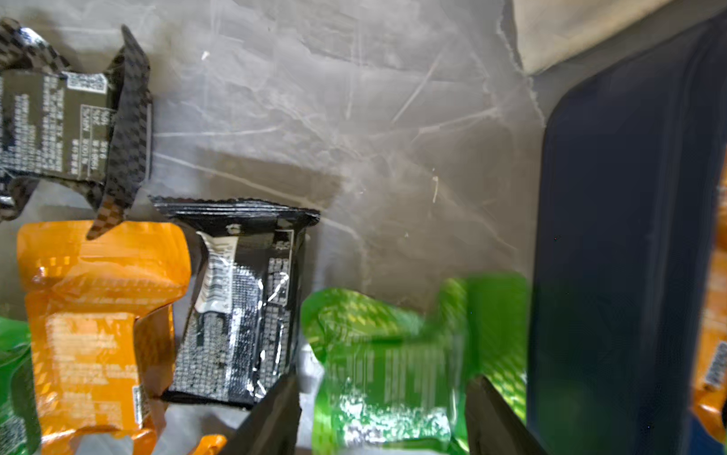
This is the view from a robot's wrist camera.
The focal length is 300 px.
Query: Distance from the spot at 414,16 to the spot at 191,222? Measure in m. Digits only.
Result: 0.106
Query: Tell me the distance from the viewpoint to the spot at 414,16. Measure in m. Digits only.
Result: 0.108
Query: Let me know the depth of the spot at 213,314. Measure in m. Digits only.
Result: 0.110
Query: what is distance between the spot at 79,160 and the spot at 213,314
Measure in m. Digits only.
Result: 0.068
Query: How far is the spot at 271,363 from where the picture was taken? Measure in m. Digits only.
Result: 0.115
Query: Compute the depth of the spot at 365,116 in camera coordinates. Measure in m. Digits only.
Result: 0.113
